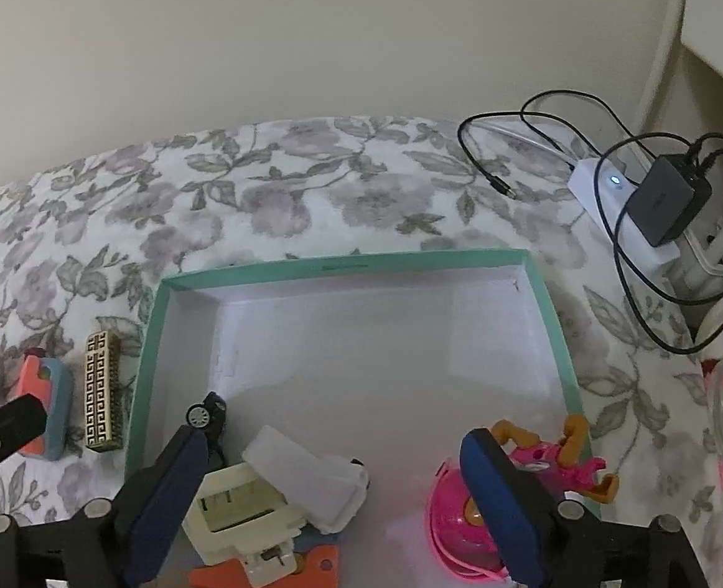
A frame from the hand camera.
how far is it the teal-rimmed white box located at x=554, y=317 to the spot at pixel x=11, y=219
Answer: 57.3 cm
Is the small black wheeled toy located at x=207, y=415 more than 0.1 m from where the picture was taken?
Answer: yep
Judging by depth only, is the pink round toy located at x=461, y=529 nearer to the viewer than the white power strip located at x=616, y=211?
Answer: yep
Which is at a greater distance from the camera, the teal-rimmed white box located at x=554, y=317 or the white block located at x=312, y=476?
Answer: the teal-rimmed white box
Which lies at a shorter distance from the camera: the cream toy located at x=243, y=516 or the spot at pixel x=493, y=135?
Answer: the cream toy located at x=243, y=516
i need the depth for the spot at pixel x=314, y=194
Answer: 29.9 cm
